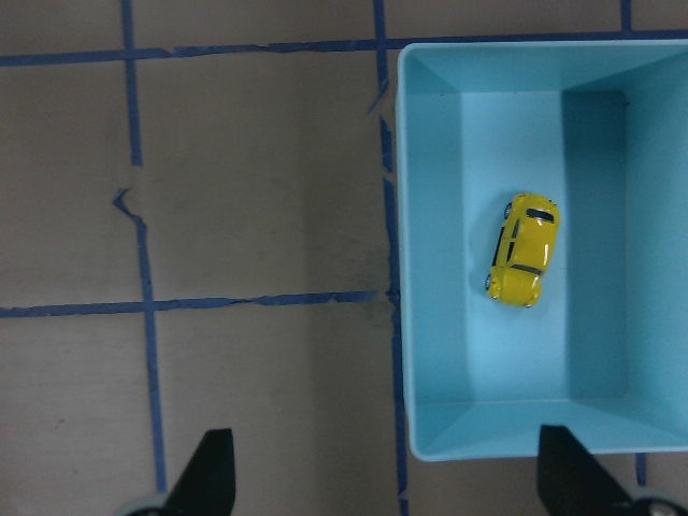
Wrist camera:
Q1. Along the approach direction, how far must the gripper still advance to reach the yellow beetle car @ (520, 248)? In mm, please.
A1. 285

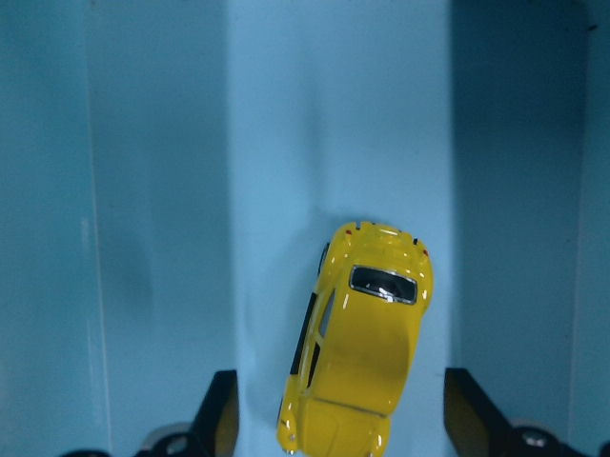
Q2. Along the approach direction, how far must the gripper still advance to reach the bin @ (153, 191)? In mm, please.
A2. 38

